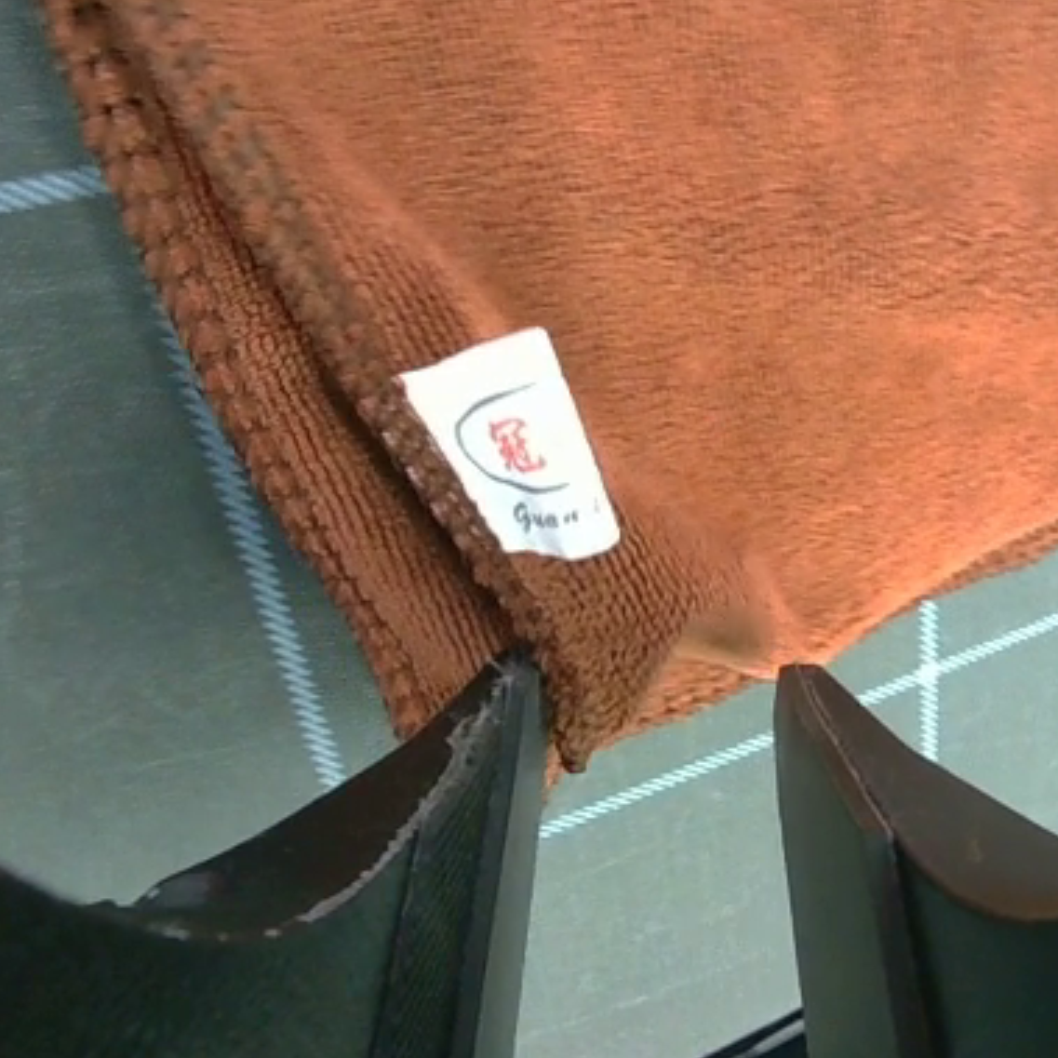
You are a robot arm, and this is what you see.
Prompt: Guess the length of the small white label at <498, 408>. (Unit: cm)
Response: 2.7 cm

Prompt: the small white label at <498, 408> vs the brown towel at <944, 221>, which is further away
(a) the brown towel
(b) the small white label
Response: a

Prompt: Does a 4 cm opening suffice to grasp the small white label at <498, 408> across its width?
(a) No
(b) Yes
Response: b

